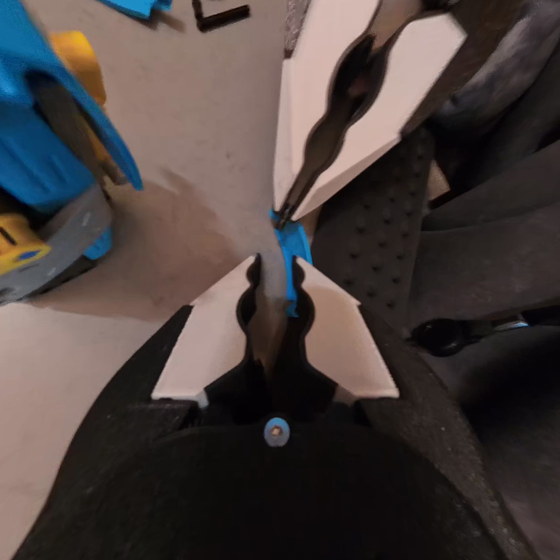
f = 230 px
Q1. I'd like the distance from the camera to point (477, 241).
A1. 18.8cm

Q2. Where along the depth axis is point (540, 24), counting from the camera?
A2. 18.4cm

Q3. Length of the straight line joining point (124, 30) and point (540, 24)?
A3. 30.2cm

